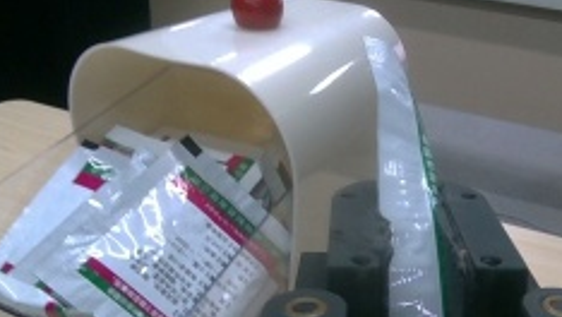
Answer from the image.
The picture puts the single sachet near x=411, y=248 at a depth of 9 centimetres.
By my estimate, pixel x=169, y=284 is 19 centimetres from the camera.
In the comparison between pixel x=306, y=176 and pixel x=214, y=27, the closer to the camera is pixel x=306, y=176.
Of pixel x=154, y=202 and pixel x=306, y=6, the more distant from the viewpoint is pixel x=306, y=6.
The distance of the single sachet near x=411, y=248 from pixel x=169, y=284 is about 13 centimetres.
Pixel x=301, y=75 lies at roughly 23 centimetres from the camera.
The vector from pixel x=306, y=6 to pixel x=306, y=176 has a length of 13 centimetres.
